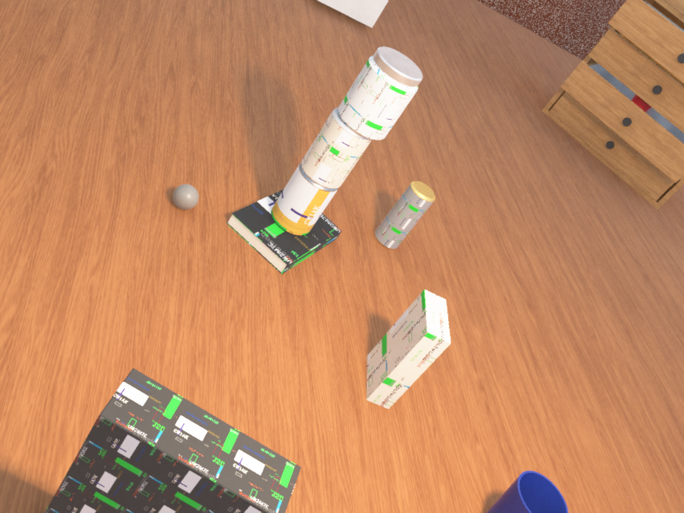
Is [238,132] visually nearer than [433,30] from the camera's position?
Yes

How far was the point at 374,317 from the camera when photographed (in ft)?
3.91

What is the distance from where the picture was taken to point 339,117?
107.8cm

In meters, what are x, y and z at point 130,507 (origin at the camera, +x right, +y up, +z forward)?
(-0.177, -0.210, 0.601)

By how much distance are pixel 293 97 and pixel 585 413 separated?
2.942ft

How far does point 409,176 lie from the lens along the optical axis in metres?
1.63

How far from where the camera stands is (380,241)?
1354 mm

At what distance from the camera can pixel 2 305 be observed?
0.84 meters

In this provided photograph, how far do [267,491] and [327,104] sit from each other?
3.996 ft

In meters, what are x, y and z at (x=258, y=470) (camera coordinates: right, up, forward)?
(-0.068, -0.175, 0.587)

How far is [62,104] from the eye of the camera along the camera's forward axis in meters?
1.16

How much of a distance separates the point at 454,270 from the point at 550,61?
201.3 centimetres

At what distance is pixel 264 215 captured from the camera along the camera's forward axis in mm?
1195

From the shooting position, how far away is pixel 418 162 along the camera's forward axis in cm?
170.2

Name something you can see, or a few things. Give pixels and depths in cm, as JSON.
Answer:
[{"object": "can", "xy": [300, 203], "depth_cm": 115.3}]

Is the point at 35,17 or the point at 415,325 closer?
the point at 415,325

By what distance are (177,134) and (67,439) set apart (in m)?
0.65

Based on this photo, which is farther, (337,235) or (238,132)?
(238,132)
